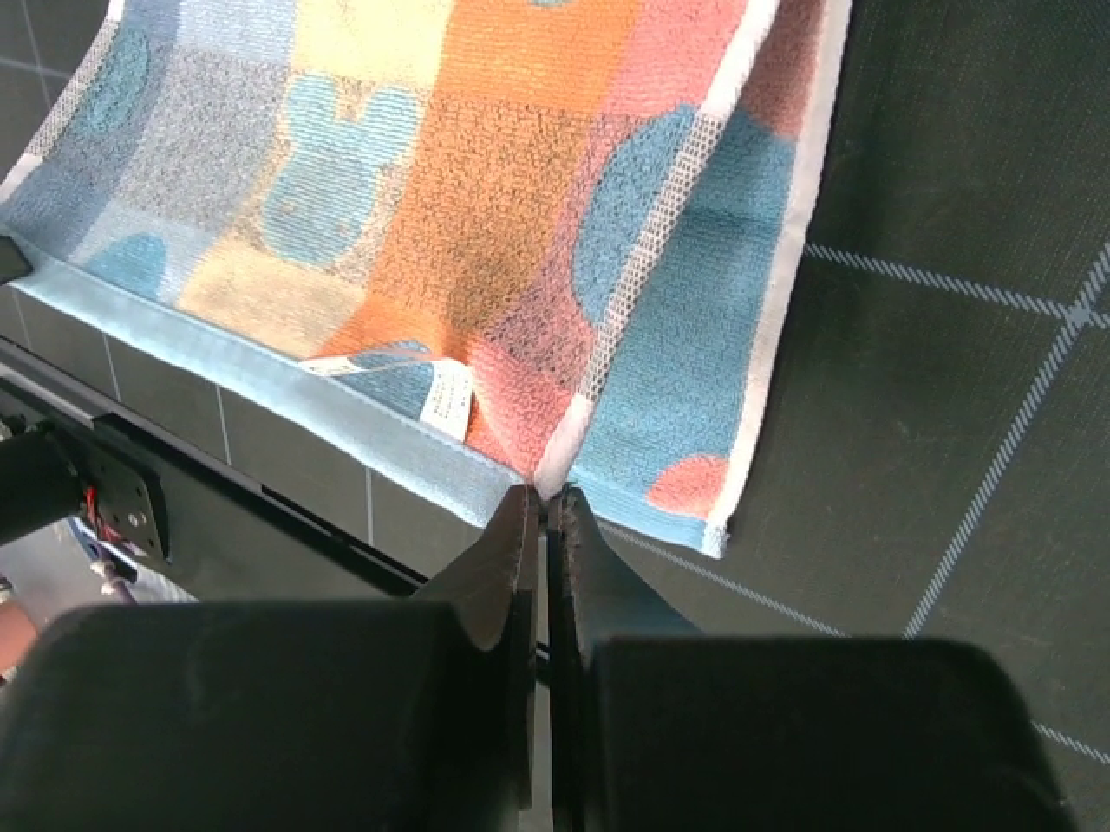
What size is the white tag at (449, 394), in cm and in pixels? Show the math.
Actual size ≈ 1.8 cm
Edge pixels: (441, 431), (457, 362)
Size in the image = √((457 − 441)² + (431 − 362)²) = 71 px
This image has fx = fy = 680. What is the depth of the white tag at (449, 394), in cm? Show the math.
Distance = focal length × actual size ÷ size in the image = 680 × 1.8 ÷ 71 = 17.2 cm
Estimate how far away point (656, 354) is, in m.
0.195
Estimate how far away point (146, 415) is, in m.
0.395
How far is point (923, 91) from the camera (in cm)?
14.2
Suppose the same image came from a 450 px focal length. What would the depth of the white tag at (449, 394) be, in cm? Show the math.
Distance = focal length × actual size ÷ size in the image = 450 × 1.8 ÷ 71 = 11.4 cm
